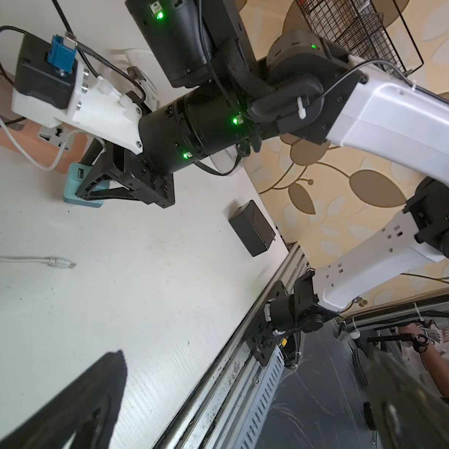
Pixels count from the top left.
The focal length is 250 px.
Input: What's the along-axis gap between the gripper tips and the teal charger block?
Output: about 22.1 centimetres
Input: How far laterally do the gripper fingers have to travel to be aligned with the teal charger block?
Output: left by 19.2 centimetres
